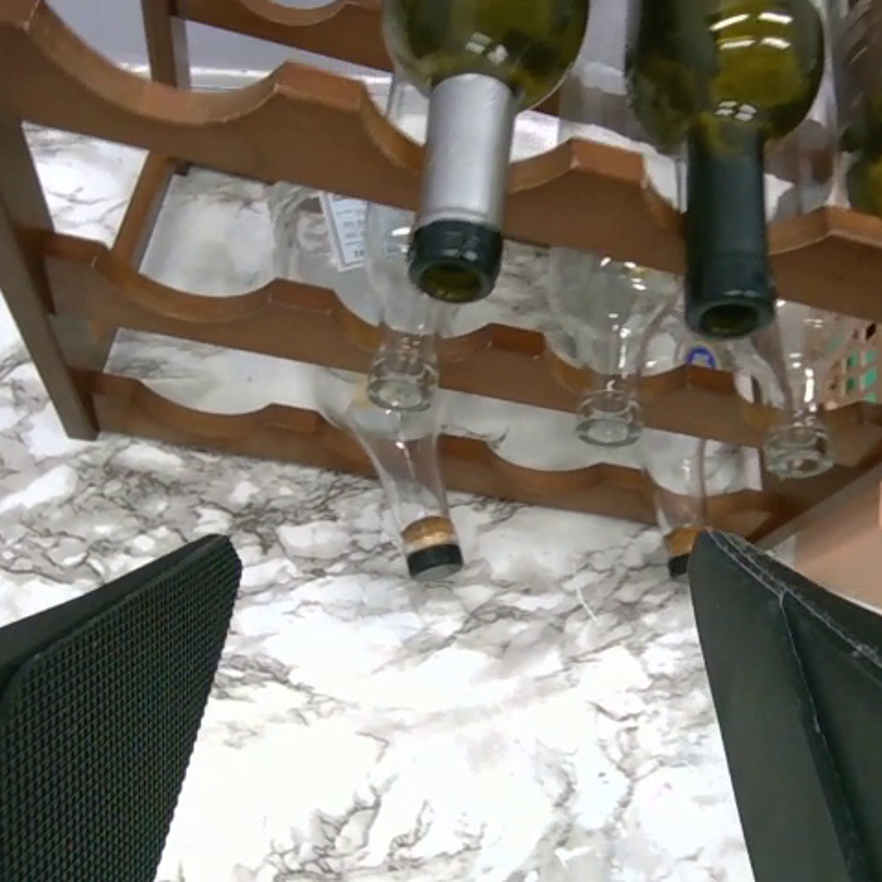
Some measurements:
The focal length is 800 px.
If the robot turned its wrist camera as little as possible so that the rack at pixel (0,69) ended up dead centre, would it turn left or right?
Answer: Left
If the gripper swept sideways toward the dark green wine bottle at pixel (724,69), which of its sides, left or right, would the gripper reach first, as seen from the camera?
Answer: Left
